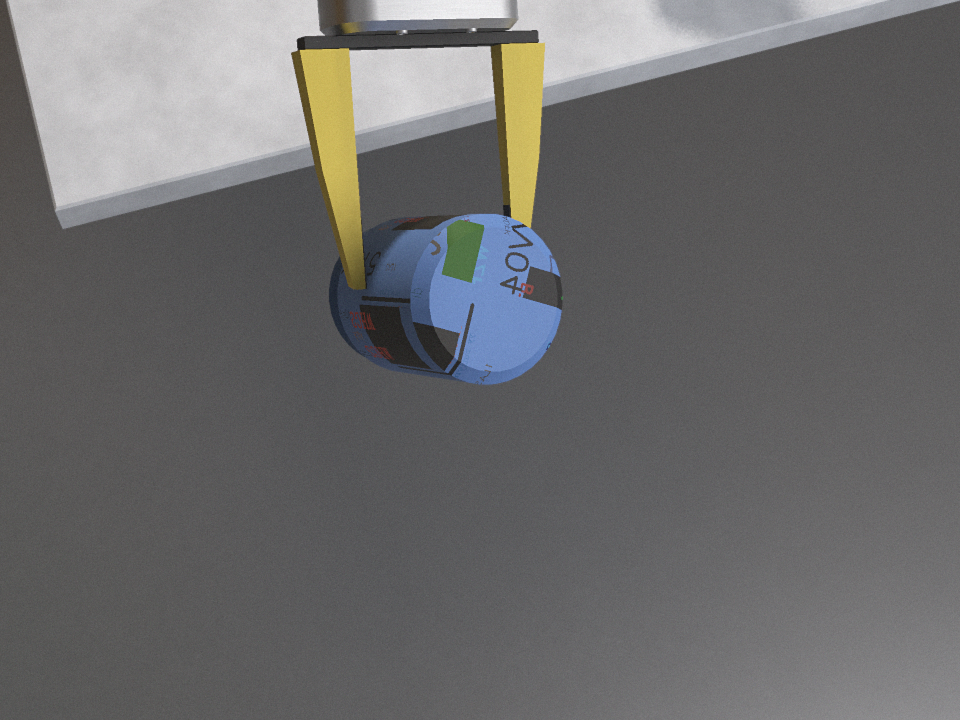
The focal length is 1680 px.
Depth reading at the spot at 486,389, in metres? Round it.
2.1 m.
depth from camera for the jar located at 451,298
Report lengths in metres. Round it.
0.7 m.
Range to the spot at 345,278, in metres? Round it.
0.8 m.
